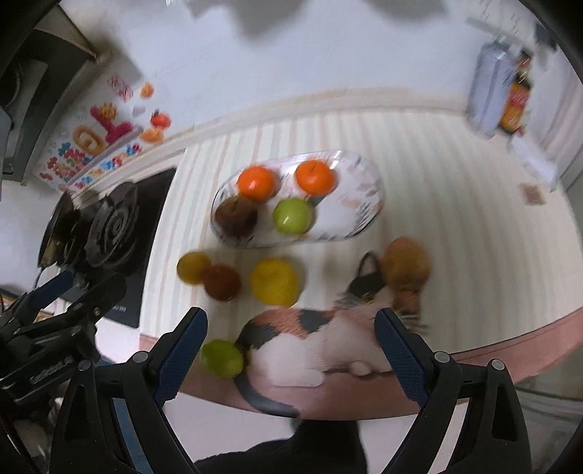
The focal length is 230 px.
1. Width across the yellow lemon at pixel (274, 280), please.
Approx. 5.9 cm.
2. How wide is the brown kiwi-like fruit at pixel (237, 213) where the fingers would close on it?
Approx. 6.4 cm.
3. The yellow lemon at pixel (274, 280) or the brown kiwi-like fruit at pixel (237, 213): which one is farther away from the camera?
The brown kiwi-like fruit.
4. Tell me how far it is between the yellow lemon at pixel (274, 280) and the black gas stove at pixel (112, 237).
Approx. 50.4 cm.
